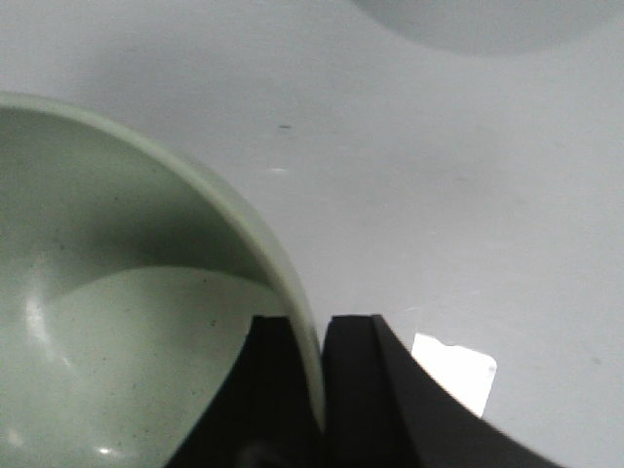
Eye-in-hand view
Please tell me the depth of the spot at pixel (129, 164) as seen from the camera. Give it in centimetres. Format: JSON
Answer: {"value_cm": 14.9}
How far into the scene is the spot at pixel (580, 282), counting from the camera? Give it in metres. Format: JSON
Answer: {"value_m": 0.211}
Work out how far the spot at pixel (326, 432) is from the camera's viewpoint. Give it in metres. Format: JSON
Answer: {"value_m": 0.081}
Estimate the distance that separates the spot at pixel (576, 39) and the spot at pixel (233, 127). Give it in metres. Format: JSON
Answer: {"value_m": 0.155}
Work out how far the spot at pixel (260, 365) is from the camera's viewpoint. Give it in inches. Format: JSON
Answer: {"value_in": 3.7}
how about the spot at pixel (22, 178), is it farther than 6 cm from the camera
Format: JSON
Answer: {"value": true}
